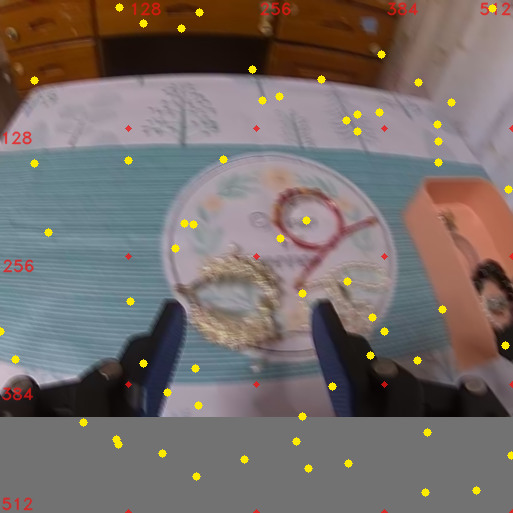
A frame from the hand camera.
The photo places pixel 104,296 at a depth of 8.5 inches.
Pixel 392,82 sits 32.1 inches from the camera.
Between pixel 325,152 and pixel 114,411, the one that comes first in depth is pixel 114,411.
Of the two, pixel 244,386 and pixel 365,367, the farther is pixel 244,386.
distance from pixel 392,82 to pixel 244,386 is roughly 35.1 inches
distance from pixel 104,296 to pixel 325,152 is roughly 10.5 inches
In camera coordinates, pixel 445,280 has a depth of 9.3 inches.
